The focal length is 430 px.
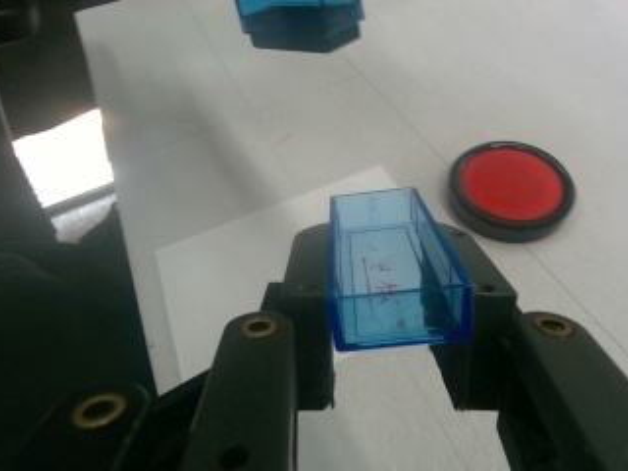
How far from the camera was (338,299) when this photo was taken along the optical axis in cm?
7.7

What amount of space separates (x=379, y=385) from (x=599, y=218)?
154mm

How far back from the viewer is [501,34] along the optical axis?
34.4 cm

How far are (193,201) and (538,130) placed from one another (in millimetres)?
230

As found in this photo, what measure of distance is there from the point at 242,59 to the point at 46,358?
26.5 cm

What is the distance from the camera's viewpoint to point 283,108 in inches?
12.48

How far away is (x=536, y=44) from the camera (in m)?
0.331

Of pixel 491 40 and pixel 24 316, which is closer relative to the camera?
pixel 24 316

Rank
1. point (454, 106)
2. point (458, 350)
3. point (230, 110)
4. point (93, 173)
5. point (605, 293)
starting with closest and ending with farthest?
point (458, 350)
point (605, 293)
point (454, 106)
point (230, 110)
point (93, 173)

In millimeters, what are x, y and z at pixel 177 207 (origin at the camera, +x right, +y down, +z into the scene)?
(-85, -18, 272)

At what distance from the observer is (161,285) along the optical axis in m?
0.239

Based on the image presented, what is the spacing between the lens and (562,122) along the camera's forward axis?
10.81 inches

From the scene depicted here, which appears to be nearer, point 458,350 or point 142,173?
point 458,350

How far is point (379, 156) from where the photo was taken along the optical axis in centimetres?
27.6

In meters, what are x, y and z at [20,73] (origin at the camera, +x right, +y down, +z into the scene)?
(-0.691, -0.383, 1.043)

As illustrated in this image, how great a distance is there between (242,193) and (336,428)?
0.498ft

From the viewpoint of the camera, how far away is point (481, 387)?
77 millimetres

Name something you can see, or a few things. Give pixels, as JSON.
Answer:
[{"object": "clear blue stamp cap", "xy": [397, 267]}]
